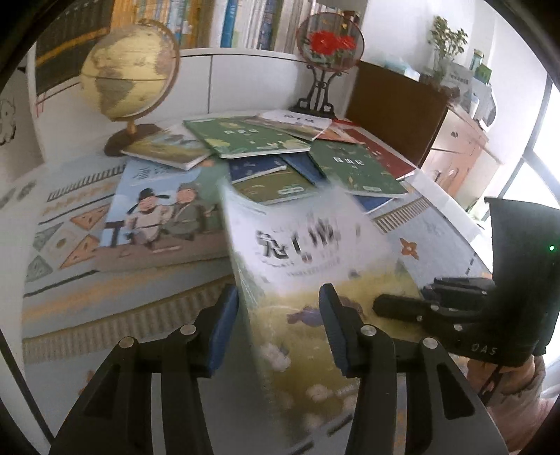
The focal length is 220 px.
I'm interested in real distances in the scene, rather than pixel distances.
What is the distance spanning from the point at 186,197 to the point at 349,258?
0.198 m

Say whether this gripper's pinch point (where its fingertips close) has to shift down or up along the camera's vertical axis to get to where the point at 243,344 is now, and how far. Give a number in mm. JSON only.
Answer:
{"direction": "down", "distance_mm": 59}

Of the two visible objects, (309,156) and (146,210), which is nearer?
(146,210)

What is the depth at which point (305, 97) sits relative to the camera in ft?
2.017

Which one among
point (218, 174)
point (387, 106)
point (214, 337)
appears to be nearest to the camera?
point (214, 337)

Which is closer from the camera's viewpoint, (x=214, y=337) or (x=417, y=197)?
(x=214, y=337)

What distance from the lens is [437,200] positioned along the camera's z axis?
0.398m

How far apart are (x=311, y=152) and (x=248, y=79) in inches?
13.27

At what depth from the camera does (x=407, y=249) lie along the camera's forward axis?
27.0 cm

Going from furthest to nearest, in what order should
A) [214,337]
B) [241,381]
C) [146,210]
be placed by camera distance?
[146,210], [241,381], [214,337]

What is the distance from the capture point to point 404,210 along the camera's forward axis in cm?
33.3

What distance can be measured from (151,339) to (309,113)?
0.676 m

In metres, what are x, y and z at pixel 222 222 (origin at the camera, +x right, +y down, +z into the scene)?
(-0.060, -0.012, 0.228)

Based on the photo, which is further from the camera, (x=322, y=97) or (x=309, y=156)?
(x=322, y=97)

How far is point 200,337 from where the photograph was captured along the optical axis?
0.238ft

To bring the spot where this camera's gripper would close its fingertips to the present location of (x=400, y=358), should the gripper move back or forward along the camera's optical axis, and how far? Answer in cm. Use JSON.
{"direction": "back", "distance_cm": 6.8}

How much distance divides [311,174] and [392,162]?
27.7 centimetres

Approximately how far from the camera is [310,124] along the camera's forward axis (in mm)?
491

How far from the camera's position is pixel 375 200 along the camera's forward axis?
1.038 feet

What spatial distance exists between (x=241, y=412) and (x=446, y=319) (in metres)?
0.165

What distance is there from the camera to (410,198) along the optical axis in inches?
14.48

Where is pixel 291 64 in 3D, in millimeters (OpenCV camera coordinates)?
(40, -507, 502)

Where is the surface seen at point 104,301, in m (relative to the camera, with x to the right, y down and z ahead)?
(-0.171, 0.068, 0.153)

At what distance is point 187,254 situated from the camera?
0.651 ft

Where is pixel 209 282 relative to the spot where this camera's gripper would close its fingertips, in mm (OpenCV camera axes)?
(-65, 12, 64)

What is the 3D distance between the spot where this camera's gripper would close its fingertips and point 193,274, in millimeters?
106

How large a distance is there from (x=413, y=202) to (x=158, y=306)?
44.2 centimetres
